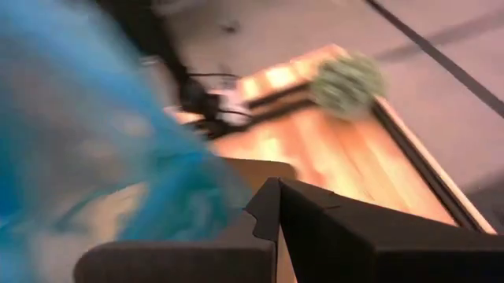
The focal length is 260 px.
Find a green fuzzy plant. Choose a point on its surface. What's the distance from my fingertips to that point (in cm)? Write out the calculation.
Where the fingertips would meet: at (277, 186), depth ≈ 10.9 cm
Green fuzzy plant: at (347, 83), depth ≈ 50.7 cm
Forward = object depth − fingertip depth = 50.7 − 10.9 = 39.8 cm
Right of the fingertips ≈ 17.9 cm
Down from the fingertips ≈ -13.7 cm
Distance = √(forward² + right² + down²) = √(39.8² + 17.9² + (-13.7)²) = 45.7 cm
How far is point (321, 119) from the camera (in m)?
0.62
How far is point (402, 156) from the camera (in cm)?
51.4
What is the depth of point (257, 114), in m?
0.66
